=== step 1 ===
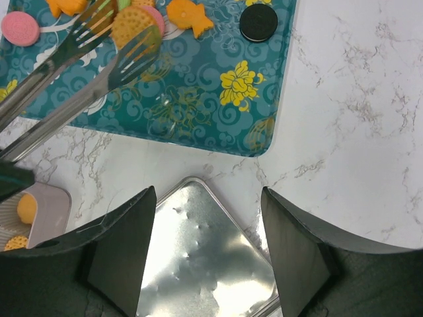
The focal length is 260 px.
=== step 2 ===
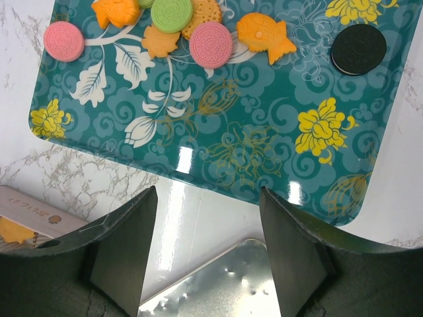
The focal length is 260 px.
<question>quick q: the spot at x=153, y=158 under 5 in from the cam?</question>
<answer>No.</answer>
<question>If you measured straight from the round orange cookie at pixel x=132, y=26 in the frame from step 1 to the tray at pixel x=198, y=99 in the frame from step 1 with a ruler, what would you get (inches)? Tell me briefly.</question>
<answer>Estimated: 4.9 in.</answer>
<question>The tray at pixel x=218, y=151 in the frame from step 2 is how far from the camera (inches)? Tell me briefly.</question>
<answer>About 10.8 in from the camera.</answer>
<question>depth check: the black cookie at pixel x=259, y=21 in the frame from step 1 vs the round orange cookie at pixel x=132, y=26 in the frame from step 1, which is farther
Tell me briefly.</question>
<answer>The black cookie sits farther back.</answer>
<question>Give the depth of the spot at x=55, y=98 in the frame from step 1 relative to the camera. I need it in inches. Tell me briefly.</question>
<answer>13.6 in.</answer>
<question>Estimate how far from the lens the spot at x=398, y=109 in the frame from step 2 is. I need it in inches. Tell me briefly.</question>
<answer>9.6 in.</answer>
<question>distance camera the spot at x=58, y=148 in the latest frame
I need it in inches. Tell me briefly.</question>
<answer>About 12.5 in from the camera.</answer>
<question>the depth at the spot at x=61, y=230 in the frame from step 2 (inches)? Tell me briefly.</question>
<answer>I'd estimate 10.7 in.</answer>
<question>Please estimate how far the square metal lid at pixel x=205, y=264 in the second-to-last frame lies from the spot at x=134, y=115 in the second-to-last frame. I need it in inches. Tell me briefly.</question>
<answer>That's roughly 8.2 in.</answer>
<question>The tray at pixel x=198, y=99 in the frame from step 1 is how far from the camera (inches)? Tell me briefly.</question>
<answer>12.8 in.</answer>
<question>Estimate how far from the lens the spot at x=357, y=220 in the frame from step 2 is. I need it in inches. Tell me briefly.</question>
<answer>The camera is 9.9 in from the spot at x=357, y=220 in the frame from step 2.</answer>
